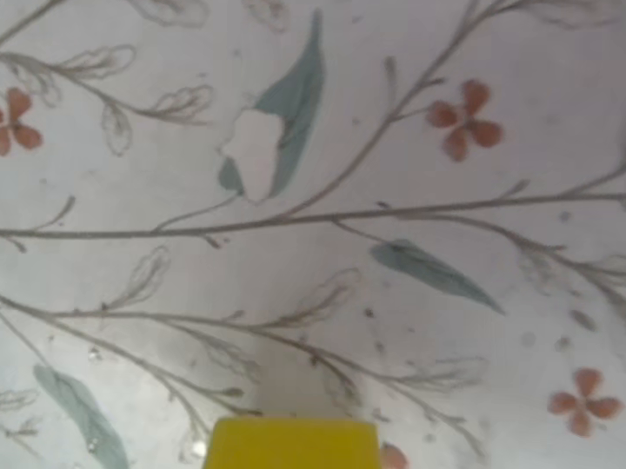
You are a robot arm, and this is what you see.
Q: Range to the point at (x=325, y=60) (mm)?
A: 108 mm.
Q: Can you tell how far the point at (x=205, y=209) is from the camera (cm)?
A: 11.4 cm.
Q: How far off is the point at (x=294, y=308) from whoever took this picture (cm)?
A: 12.0 cm.
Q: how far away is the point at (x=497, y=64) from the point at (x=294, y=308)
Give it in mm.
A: 60 mm.
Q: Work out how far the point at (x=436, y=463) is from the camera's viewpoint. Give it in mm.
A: 130 mm.
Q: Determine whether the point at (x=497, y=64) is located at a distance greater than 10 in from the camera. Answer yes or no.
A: No.
